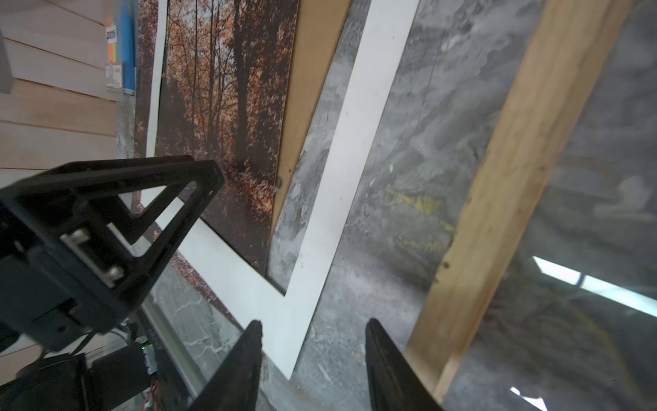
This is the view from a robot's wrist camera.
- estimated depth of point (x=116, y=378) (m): 0.282
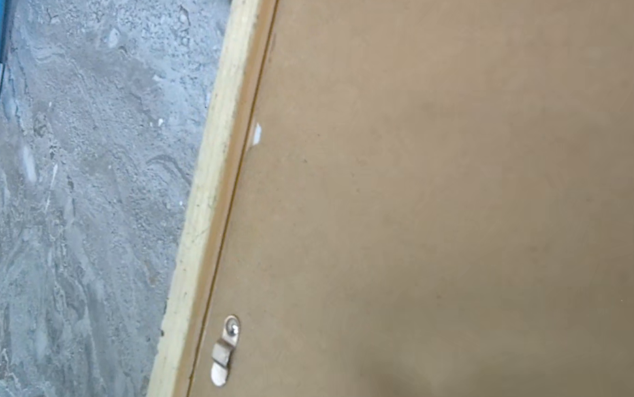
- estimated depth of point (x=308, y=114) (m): 0.152
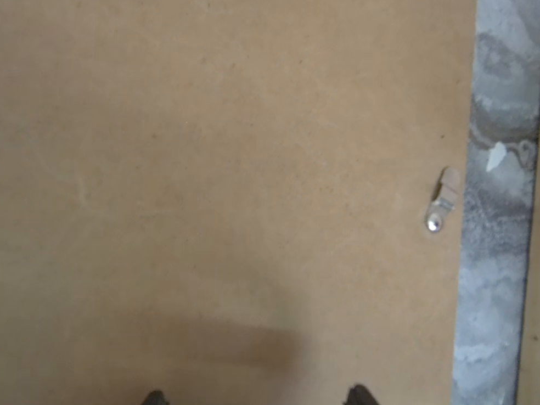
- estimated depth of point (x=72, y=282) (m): 0.097
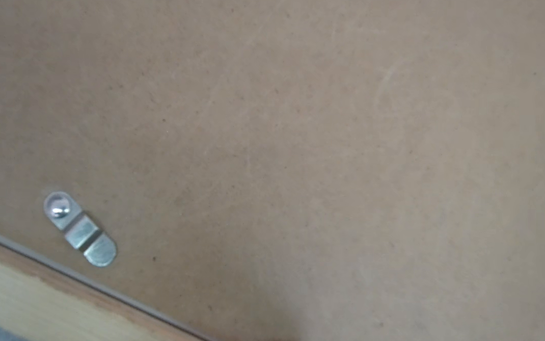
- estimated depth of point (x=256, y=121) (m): 0.107
